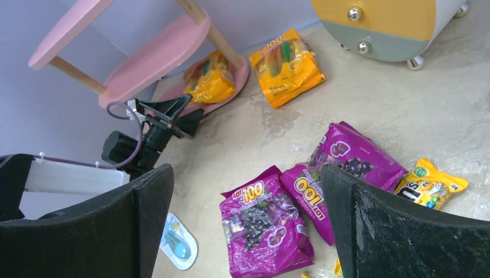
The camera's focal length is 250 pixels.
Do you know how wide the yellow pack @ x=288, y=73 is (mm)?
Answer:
Best guess: 132 millimetres.
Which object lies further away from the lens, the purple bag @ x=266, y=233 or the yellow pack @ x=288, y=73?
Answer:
The yellow pack is the farther one.
